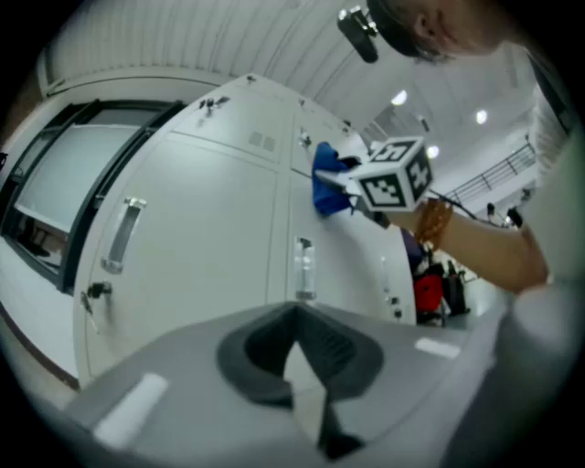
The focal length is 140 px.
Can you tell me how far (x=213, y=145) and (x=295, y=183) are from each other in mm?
201

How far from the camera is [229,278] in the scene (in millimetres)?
178

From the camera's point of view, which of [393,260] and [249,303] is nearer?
[249,303]

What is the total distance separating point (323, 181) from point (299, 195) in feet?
0.203

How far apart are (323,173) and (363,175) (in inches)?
4.62

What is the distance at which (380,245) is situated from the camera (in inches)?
16.02

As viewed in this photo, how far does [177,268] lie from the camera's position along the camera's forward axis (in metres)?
0.148

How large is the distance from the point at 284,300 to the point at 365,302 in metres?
0.209

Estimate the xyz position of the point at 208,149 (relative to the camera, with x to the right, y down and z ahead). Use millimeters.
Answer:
(-173, -173, 231)

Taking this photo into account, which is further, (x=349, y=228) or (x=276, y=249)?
(x=349, y=228)

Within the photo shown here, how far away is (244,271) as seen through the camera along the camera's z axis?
0.627 feet

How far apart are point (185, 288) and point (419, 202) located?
0.312 meters

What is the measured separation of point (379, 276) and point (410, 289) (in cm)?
26.9

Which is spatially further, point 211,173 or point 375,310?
point 375,310

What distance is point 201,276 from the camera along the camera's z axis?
6.31 inches

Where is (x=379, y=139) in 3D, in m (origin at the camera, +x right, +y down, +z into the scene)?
(2.602, -2.837, 3.269)

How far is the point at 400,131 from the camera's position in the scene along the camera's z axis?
296.7 cm

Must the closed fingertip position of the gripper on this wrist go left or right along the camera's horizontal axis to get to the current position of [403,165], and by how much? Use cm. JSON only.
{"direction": "right", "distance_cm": 10.1}

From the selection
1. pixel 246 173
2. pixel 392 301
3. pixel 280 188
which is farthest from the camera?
pixel 392 301

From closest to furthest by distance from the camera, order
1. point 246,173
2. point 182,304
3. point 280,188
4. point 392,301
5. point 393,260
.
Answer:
point 182,304
point 246,173
point 280,188
point 392,301
point 393,260

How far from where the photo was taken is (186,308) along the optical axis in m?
0.136

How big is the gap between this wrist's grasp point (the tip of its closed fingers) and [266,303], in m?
0.104

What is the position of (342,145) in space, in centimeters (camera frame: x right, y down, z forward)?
(23.8, -42.6, 58.2)

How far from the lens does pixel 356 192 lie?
0.191 metres

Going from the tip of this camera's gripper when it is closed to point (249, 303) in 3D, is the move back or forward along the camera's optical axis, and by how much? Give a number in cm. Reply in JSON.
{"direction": "forward", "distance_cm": 6.8}

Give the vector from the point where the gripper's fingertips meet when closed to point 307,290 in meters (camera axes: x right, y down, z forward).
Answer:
(0.017, 0.045, 0.117)

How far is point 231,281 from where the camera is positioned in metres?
0.177
